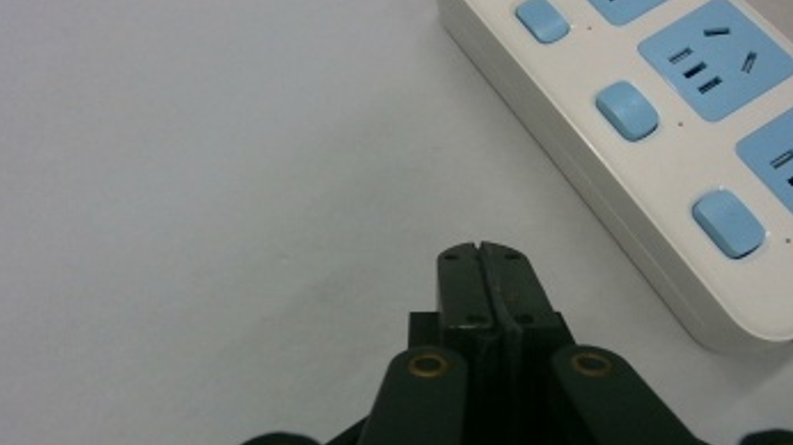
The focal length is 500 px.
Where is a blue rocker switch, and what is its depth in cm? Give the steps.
Position in the image: (624, 108)
Endpoints: (608, 87), (647, 132)
Size in pixels = sqrt((647 - 608)**2 + (132 - 87)**2) = 60 px
Actual size ~ 1.8 cm
Distance = focal length * actual size / size in pixels = 500 * 1.8 / 60 = 15.0 cm
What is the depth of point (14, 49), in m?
0.215
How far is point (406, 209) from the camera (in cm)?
17.5
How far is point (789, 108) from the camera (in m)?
0.140
